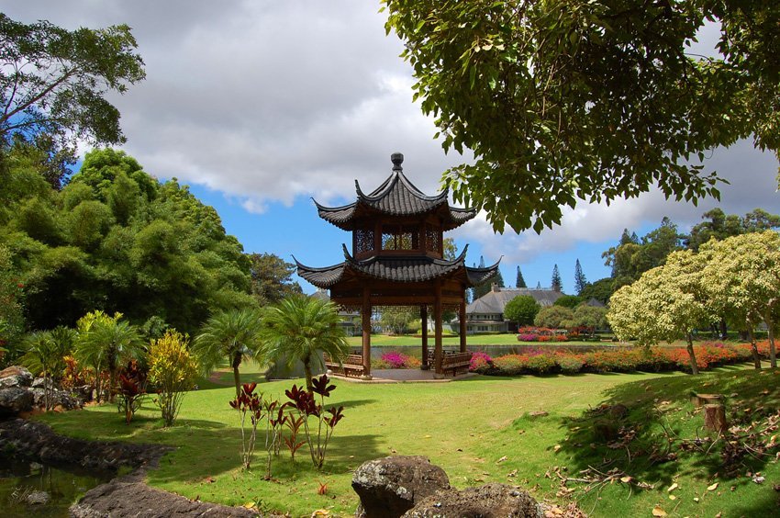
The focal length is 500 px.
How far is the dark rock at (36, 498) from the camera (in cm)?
758.2
